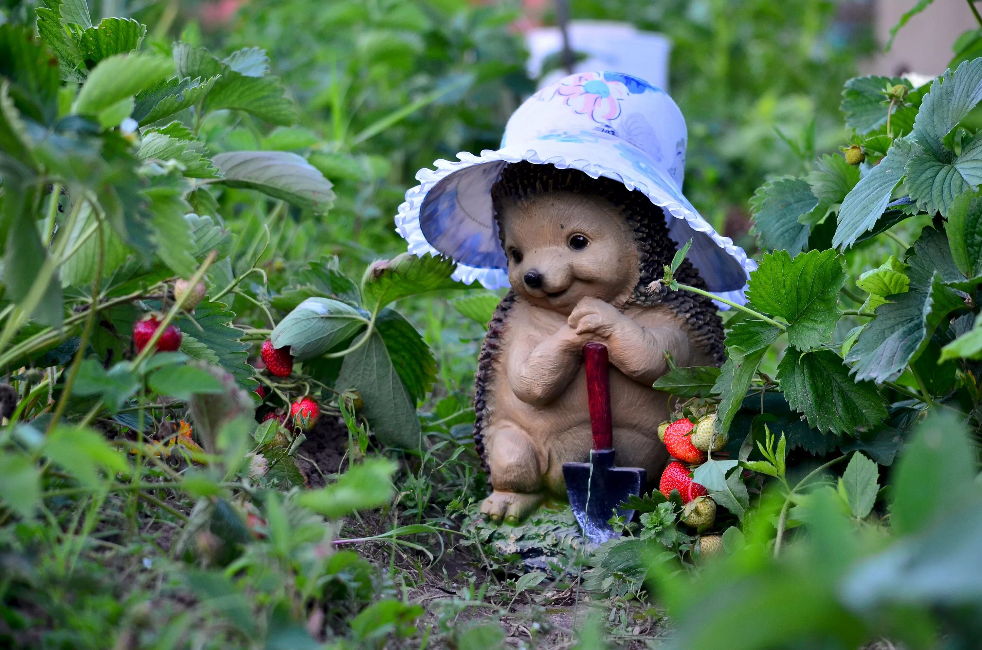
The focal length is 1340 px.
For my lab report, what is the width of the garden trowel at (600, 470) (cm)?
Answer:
Roughly 6.6 cm.
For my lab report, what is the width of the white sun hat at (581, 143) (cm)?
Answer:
Roughly 24.9 cm.
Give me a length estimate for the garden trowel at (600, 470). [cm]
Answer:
Roughly 16.9 cm.
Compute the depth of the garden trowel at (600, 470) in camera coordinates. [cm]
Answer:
Roughly 112.9 cm.
